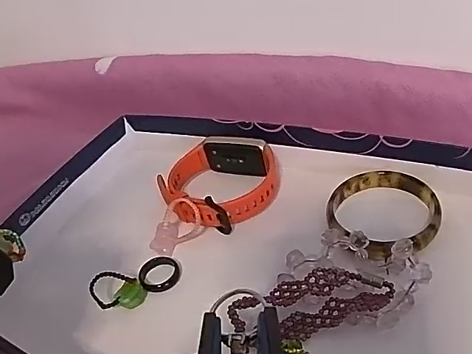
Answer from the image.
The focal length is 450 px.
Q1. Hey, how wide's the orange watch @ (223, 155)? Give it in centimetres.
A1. 6.7 centimetres

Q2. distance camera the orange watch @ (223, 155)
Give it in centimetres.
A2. 28.0 centimetres

